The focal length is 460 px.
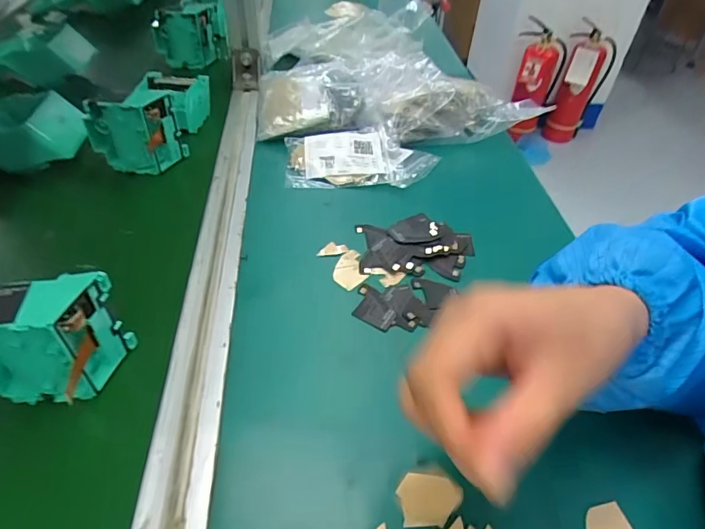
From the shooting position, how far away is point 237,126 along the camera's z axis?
0.535 metres

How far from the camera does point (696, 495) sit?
0.261m

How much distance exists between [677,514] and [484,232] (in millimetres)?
335

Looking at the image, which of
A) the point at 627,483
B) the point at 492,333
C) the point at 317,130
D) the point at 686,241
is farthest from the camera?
the point at 317,130

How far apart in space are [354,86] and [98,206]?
29.6 cm

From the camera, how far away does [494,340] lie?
0.180 metres

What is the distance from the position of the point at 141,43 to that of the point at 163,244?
0.583 metres

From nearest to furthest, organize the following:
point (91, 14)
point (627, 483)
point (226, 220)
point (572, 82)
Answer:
point (627, 483) < point (226, 220) < point (91, 14) < point (572, 82)

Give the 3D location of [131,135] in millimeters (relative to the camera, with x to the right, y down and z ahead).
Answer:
(-213, -124, 441)

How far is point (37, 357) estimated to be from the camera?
0.854 feet

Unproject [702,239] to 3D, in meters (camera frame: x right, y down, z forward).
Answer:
(0.230, -0.017, 0.300)

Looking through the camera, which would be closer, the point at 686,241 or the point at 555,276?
the point at 555,276

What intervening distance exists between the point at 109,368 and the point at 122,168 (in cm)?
24.7

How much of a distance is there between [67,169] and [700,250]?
0.537m

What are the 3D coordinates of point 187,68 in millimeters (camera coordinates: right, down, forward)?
(-236, -279, 654)

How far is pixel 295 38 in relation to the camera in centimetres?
64.6

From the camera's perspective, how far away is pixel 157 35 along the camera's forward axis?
0.633 metres

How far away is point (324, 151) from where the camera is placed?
0.473m

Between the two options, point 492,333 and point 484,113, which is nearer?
point 492,333

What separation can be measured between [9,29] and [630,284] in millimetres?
1003

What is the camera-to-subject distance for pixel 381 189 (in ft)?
1.491

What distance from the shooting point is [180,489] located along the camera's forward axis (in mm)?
249

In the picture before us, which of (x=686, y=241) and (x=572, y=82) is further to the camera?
(x=572, y=82)
